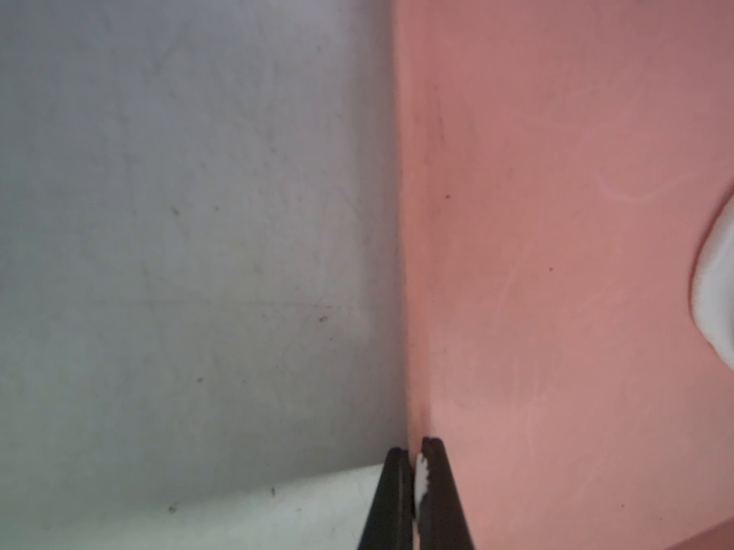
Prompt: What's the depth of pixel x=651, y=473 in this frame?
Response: 127 mm

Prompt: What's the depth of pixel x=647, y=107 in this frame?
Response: 85 mm

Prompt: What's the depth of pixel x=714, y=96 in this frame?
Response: 89 mm

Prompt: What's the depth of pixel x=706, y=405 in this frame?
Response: 123 mm

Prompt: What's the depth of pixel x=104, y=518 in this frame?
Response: 85 mm

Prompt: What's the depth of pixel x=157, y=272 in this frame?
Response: 72 mm

